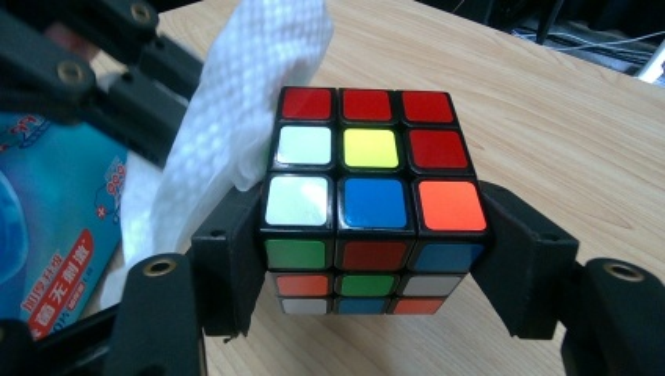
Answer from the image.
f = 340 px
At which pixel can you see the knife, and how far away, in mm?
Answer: not in frame
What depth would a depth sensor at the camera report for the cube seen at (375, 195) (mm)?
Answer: 76 mm
